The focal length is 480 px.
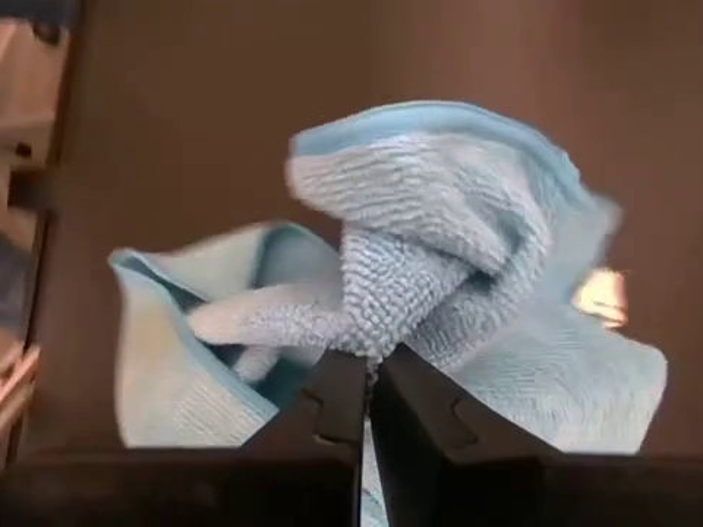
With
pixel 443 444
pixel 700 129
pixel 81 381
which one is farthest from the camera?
pixel 81 381

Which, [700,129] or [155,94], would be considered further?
[155,94]

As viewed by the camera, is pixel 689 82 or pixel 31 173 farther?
pixel 31 173

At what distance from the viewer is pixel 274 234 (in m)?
0.222

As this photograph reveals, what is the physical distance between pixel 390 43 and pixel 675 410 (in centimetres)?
20.6

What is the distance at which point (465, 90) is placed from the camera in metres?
0.225

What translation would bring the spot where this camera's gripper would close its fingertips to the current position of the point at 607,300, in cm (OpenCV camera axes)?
(10.5, -0.3, 9.9)

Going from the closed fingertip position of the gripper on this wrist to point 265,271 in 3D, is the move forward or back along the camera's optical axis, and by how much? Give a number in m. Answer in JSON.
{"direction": "forward", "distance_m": 0.105}

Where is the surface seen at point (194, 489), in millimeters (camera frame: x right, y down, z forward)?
(-12, 17, 35)

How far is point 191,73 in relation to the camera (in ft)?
0.817

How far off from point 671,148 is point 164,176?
9.41 inches

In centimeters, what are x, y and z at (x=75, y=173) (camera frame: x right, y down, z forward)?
(-15.5, -5.1, 25.7)

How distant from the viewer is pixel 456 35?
227 mm

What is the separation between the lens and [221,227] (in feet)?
0.789

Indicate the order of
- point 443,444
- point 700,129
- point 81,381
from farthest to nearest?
point 81,381, point 700,129, point 443,444

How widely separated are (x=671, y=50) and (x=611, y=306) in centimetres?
11.4

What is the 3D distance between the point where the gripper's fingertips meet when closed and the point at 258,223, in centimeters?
14.3

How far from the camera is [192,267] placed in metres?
0.207

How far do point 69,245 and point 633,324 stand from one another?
0.282 meters

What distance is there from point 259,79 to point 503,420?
22.1cm

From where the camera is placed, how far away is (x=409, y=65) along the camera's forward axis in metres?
0.230

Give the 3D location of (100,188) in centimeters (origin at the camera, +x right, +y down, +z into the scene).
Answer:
(-13.9, -4.2, 25.4)

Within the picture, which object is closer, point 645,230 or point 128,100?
point 645,230

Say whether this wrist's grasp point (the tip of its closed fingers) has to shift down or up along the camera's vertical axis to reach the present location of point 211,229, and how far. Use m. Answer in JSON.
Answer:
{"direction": "up", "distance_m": 0.037}

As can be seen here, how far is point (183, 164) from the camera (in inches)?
9.71

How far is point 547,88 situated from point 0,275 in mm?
809

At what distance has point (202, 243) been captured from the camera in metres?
0.242
